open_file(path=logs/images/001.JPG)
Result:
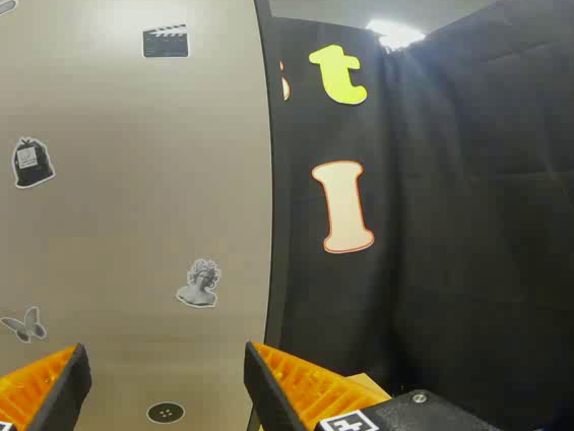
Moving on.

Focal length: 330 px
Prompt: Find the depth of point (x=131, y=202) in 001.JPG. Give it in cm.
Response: 25.9 centimeters.

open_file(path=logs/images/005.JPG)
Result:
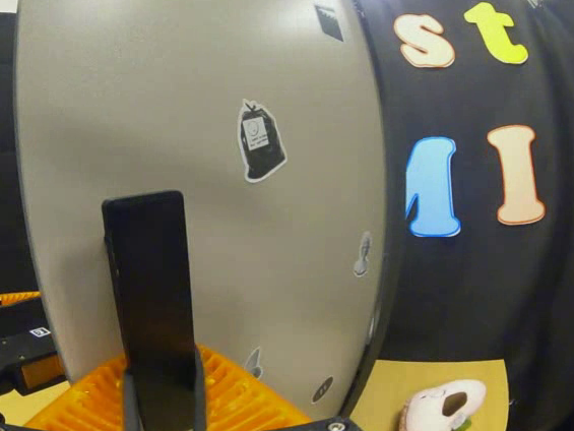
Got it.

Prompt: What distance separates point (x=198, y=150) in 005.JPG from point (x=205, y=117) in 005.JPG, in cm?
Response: 1.9 centimeters.

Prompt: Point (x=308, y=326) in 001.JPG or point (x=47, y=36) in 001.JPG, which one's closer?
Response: Point (x=47, y=36) in 001.JPG.

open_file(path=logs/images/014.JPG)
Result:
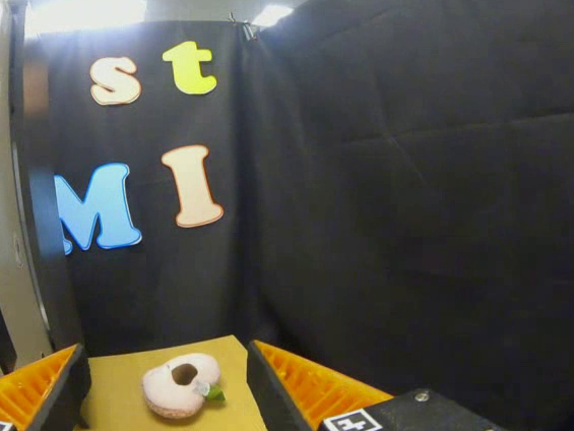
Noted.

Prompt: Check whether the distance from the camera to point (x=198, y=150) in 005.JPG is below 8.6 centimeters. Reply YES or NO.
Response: NO.

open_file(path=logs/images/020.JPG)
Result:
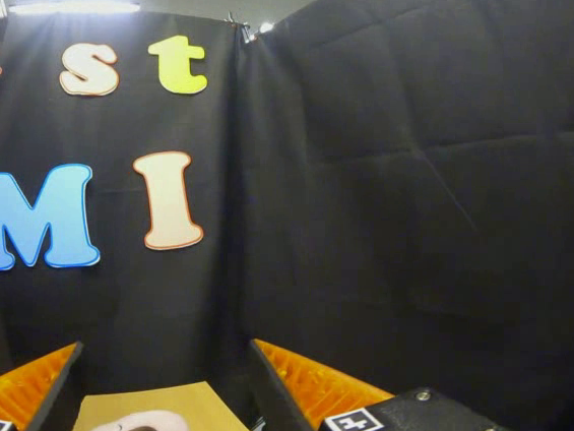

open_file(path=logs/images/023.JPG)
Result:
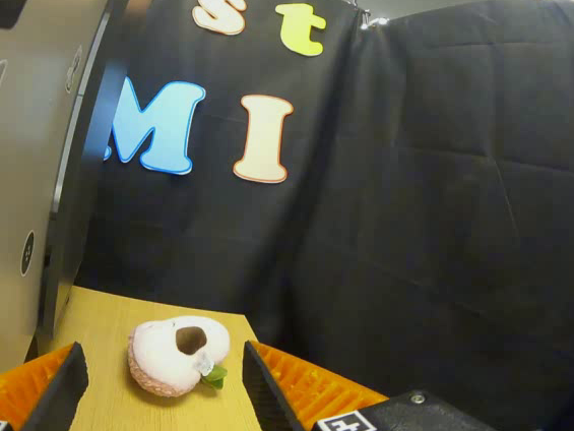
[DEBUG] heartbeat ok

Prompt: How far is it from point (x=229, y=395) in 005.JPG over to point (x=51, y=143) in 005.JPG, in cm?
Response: 11.8 centimeters.

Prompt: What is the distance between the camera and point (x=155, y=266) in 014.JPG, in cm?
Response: 100.0 centimeters.

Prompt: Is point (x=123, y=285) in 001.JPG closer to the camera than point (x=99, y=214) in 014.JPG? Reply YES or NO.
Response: YES.

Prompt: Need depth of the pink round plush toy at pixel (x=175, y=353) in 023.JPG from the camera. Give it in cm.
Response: 44.9 centimeters.

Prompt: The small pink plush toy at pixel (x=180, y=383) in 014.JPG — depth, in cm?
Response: 58.1 centimeters.

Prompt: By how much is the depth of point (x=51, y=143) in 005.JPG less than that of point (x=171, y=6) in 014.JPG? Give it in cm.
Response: 126.7 centimeters.

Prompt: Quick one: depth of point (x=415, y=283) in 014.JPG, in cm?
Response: 83.2 centimeters.

